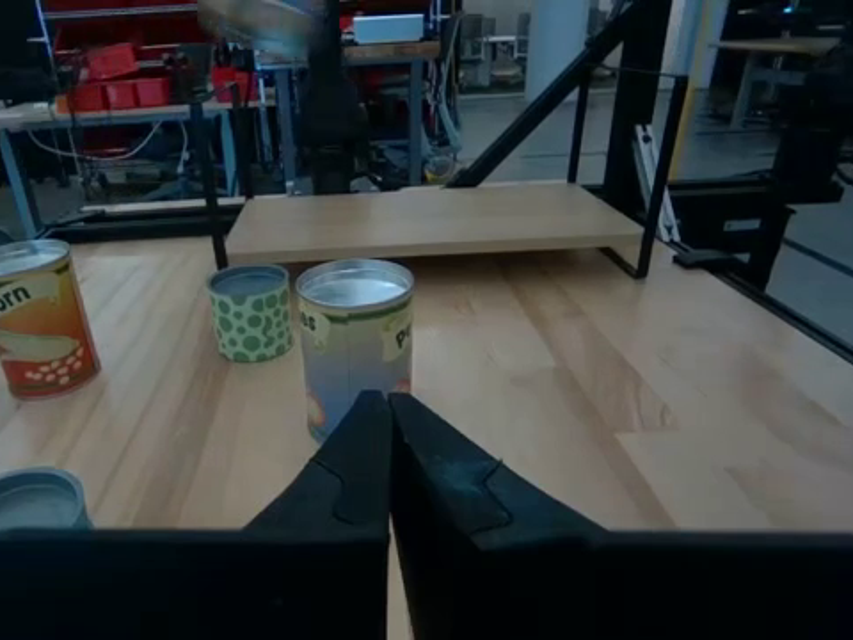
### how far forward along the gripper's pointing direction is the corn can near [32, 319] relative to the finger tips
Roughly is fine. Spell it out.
twenty-eight centimetres

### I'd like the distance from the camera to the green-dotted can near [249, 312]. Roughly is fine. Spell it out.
forty-four centimetres

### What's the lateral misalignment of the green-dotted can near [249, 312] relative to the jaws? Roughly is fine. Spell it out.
eight centimetres to the left

